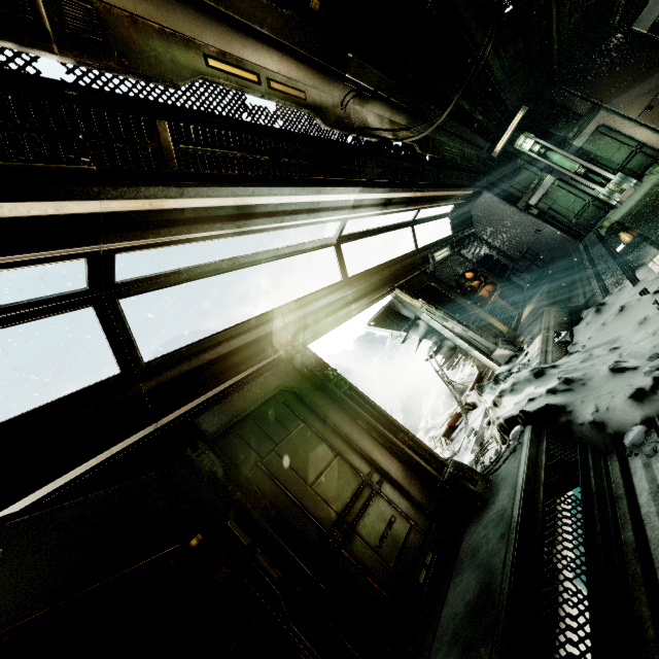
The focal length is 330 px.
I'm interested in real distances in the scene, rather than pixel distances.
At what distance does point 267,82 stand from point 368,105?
2217 mm

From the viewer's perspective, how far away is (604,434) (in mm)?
3074

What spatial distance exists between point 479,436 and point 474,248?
969 centimetres

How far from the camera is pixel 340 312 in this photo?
17.7 feet

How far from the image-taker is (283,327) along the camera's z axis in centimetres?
430

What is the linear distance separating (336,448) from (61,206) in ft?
10.2

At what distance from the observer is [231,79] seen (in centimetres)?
293

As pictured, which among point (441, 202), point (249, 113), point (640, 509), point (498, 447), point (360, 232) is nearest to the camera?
point (640, 509)

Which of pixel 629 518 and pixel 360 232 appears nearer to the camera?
pixel 629 518

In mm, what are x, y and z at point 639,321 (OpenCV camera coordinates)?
(3809, -95, 4043)

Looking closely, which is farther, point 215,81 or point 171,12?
point 215,81

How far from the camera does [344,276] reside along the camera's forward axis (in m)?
5.57

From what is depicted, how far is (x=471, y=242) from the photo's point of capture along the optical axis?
13.2 metres

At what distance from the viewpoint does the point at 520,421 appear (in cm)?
376

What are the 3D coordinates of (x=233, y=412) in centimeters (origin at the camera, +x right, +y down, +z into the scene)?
(-99, 85, 338)

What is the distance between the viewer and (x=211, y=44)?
275 centimetres

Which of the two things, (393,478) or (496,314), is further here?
(496,314)

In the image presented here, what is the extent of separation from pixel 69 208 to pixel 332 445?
3.03 meters

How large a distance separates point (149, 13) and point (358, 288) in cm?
429

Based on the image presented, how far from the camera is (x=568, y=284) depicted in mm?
8547

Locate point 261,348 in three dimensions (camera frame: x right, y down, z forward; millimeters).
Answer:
(-824, 229, 3967)

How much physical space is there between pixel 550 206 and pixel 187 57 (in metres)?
13.7

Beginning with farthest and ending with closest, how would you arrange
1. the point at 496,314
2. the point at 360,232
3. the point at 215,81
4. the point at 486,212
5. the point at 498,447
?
1. the point at 486,212
2. the point at 496,314
3. the point at 360,232
4. the point at 498,447
5. the point at 215,81
